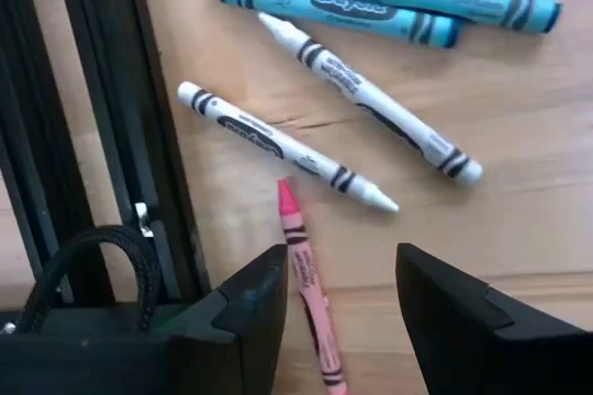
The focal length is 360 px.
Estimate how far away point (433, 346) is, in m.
0.081
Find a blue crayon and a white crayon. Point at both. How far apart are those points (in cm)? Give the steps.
Blue crayon: pixel (421, 27), depth ≈ 11.0 cm
White crayon: pixel (271, 140), depth ≈ 13.1 cm
Gap in the image plane ≈ 5.8 cm
Depth gap = 13.1 − 11.0 = 2.1 cm
Total distance = √(gap in the image plane² + depth gap²) = √(5.8² + 2.1²) = 6.2 cm
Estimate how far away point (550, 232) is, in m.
0.119
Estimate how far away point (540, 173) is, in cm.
11.6
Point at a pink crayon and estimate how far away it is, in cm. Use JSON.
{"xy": [291, 217], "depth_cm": 13.7}
